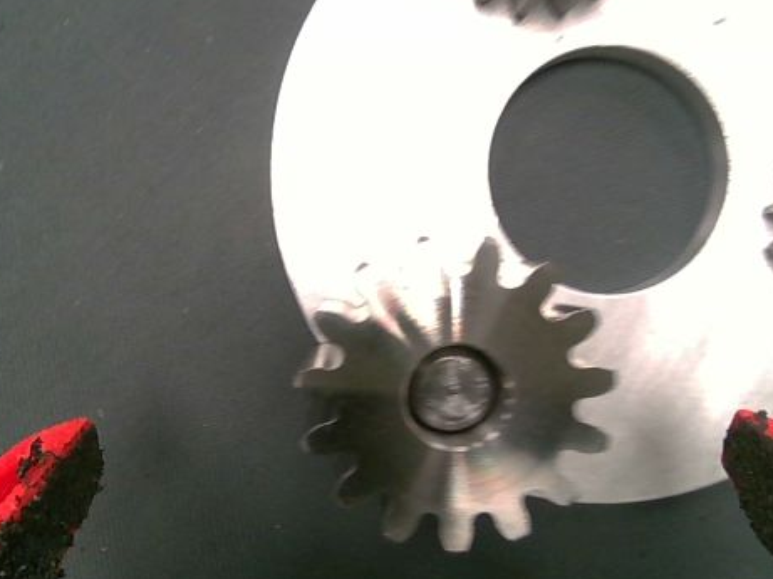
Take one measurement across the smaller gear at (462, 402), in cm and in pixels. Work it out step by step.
True span ≈ 4.4 cm
Edges: (364, 304), (562, 502)
Apparent span = √((562 - 364)² + (502 - 304)²) = 280 px
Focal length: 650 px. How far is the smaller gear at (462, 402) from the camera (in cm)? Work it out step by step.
Depth = focal length × true span / apparent span = 650 × 4.4 / 280 = 10.2 cm
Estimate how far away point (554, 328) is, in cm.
10.0
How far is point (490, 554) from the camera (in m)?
0.139
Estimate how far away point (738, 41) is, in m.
0.131
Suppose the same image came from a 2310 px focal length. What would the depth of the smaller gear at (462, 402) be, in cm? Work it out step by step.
Depth = focal length × true span / apparent span = 2310 × 4.4 / 280 = 36.3 cm
